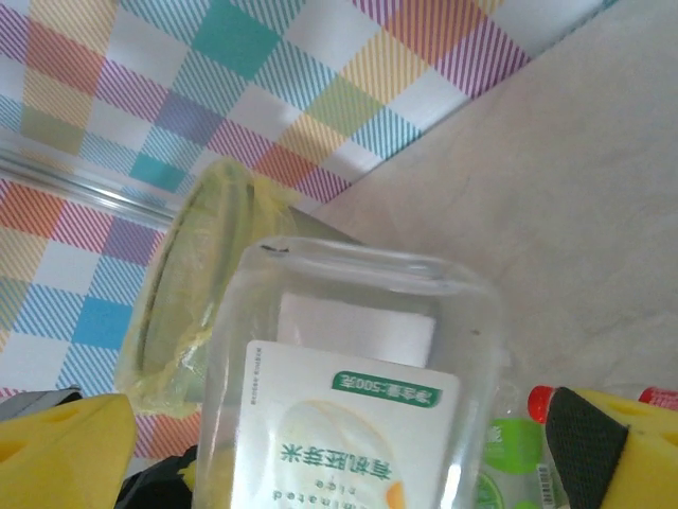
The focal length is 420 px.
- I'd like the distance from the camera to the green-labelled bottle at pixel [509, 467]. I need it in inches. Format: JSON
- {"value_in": 12.7}
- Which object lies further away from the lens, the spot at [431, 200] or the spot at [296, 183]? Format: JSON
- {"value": "spot at [296, 183]"}
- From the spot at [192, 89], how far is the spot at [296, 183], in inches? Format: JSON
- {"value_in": 9.9}
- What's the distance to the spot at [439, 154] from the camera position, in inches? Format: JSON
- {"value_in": 23.5}
